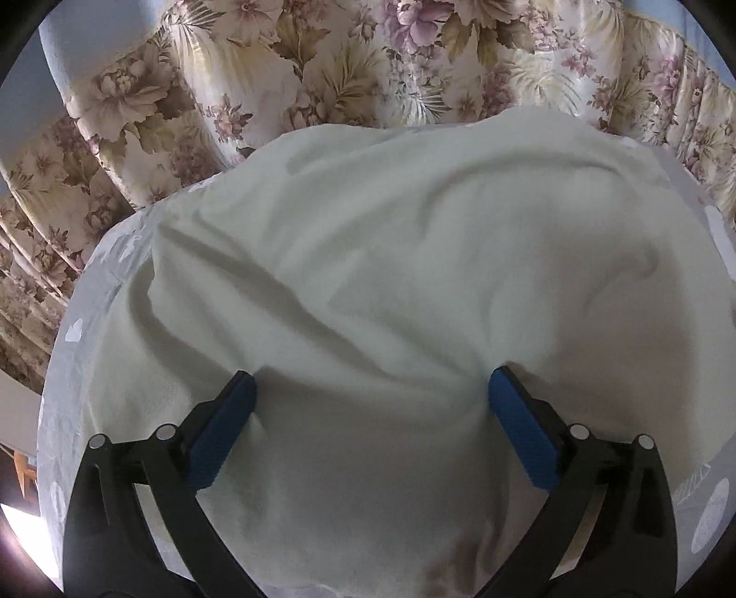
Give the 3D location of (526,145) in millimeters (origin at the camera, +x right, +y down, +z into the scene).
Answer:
(73, -68, 102)

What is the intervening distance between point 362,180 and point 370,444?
0.11 m

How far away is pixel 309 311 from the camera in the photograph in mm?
118

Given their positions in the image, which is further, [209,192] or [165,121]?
[165,121]

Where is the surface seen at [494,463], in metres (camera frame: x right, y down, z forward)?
(0.048, 0.064, 0.086)

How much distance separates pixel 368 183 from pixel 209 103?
0.887 ft

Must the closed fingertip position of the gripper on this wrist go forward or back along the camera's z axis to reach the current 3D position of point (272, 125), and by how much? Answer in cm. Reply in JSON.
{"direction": "forward", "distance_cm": 14.6}

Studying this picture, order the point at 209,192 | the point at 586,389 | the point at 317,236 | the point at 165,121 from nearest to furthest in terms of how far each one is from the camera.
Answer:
the point at 586,389 < the point at 317,236 < the point at 209,192 < the point at 165,121

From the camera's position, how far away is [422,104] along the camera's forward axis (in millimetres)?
315

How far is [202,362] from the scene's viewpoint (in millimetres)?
108

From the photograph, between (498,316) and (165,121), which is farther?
(165,121)

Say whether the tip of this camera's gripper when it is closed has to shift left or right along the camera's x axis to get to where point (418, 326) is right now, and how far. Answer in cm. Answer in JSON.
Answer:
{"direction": "right", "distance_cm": 2.1}

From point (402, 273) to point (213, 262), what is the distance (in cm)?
9.7

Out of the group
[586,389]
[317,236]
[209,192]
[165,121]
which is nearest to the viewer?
[586,389]

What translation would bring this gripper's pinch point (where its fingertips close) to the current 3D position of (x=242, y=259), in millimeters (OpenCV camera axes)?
(-64, -53, 5)

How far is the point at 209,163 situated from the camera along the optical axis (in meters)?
0.38

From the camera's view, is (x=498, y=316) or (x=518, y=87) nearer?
(x=498, y=316)

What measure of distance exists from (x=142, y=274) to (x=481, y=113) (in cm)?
45.3

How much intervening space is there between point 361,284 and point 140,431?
0.416ft

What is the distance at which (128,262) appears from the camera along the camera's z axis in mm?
246

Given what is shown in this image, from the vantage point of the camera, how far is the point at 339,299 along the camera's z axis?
0.385 ft

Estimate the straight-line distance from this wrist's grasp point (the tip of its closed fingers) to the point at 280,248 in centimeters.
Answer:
7.0

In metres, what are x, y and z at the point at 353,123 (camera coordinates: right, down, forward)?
(-0.021, -0.270, 0.392)

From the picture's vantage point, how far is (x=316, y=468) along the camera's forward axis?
86 mm

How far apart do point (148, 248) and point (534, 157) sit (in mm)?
354

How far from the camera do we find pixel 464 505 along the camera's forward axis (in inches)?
3.04

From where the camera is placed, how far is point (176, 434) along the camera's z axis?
0.06m
